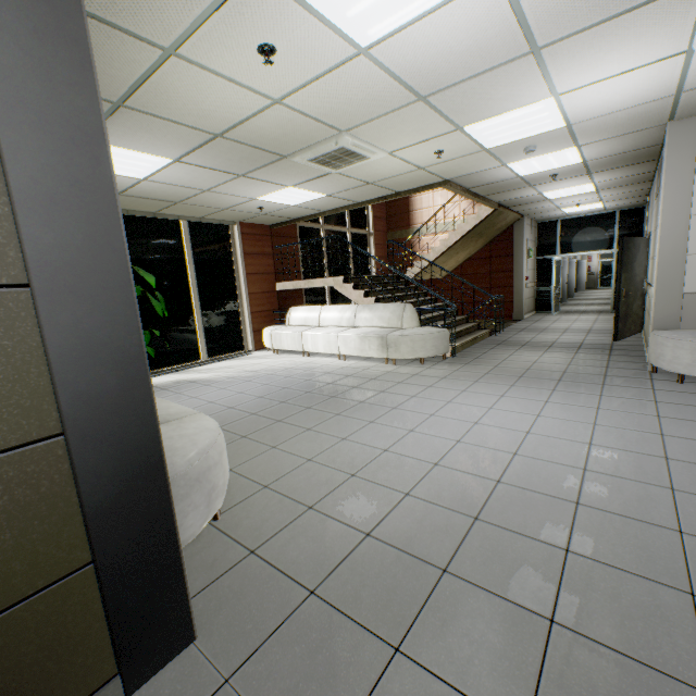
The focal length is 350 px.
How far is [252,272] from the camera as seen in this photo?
9.10m

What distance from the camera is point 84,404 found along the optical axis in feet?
3.97

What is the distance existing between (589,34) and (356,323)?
5.54 metres

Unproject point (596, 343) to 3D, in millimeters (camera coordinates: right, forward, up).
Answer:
(5110, 7156, 101)

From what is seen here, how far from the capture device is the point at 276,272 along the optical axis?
31.9 ft

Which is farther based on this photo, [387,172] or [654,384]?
[387,172]

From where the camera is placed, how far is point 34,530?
1.15 meters

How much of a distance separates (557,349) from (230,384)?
6236mm

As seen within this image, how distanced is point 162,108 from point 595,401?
549 centimetres

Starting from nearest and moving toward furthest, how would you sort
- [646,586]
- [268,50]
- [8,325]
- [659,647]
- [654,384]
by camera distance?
[8,325] < [659,647] < [646,586] < [268,50] < [654,384]

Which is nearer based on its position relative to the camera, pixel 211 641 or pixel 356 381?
pixel 211 641

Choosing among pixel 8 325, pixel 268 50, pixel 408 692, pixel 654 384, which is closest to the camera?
pixel 8 325

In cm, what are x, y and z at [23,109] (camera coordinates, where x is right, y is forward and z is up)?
(-98, 105, 72)

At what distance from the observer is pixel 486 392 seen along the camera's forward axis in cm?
466

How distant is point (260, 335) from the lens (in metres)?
9.40

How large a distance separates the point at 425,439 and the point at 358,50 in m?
3.34

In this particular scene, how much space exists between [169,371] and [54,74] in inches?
282

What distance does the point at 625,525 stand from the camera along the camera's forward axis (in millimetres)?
2086

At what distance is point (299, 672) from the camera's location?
4.66 feet

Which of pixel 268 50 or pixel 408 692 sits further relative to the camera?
pixel 268 50

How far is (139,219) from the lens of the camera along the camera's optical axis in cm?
710

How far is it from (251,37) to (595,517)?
3934mm

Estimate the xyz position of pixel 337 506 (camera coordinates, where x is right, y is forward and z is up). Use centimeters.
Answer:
(-7, 247, -113)
